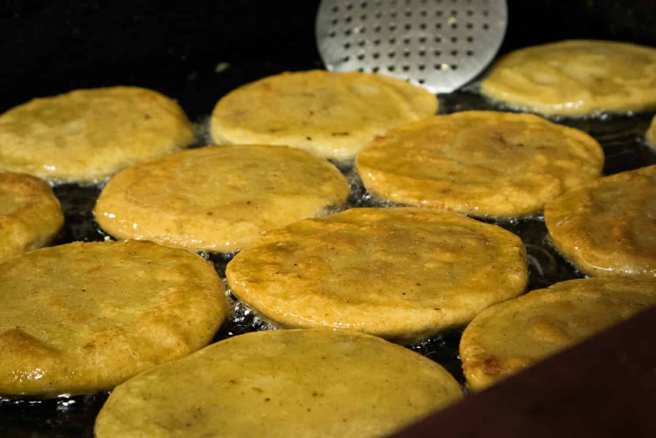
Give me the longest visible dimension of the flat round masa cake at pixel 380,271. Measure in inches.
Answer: 4.4in
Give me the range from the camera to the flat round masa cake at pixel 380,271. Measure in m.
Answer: 0.445m
